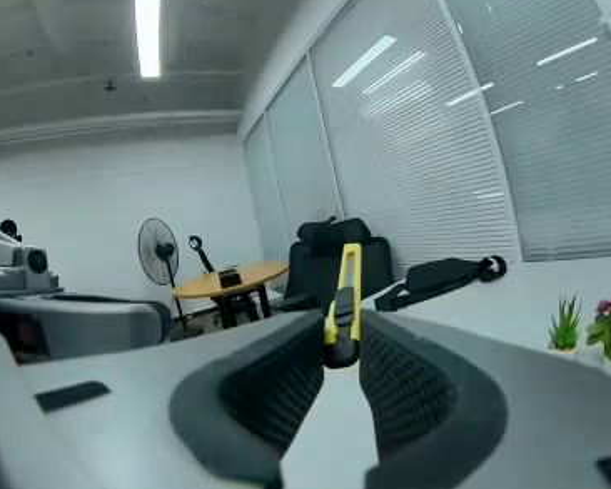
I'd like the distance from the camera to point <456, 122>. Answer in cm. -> 82.2 cm
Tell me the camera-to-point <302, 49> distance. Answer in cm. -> 158.0 cm
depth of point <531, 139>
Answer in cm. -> 59.7 cm
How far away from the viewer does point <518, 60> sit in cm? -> 52.3 cm
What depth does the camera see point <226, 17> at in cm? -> 212.4 cm
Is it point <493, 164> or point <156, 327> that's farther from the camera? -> point <493, 164>
